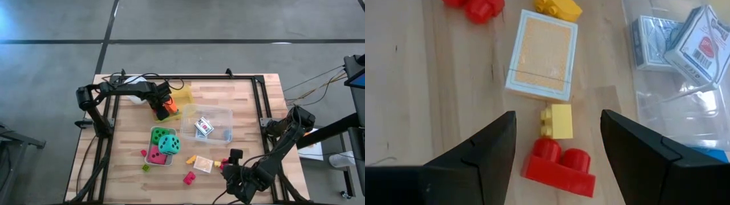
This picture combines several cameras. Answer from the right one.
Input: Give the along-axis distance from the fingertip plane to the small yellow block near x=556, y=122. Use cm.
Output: 7.8 cm
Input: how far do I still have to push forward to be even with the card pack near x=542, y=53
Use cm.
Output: 12.6 cm
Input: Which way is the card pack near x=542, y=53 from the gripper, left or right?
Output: Left
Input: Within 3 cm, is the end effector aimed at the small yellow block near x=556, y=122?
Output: No
